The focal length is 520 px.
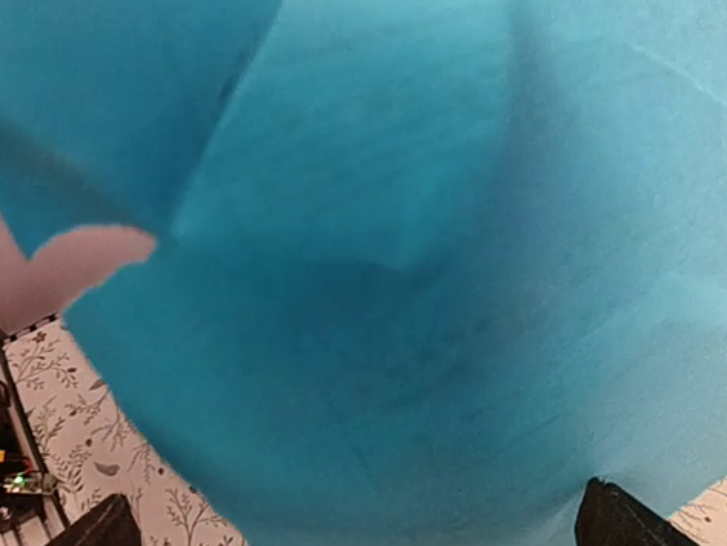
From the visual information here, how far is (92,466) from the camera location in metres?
0.422

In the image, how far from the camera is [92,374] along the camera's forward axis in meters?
0.508

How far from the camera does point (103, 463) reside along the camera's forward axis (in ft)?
1.401

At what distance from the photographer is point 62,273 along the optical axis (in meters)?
0.626

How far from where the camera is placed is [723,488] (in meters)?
0.400

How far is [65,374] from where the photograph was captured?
0.504 meters

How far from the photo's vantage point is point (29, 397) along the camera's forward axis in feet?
1.560
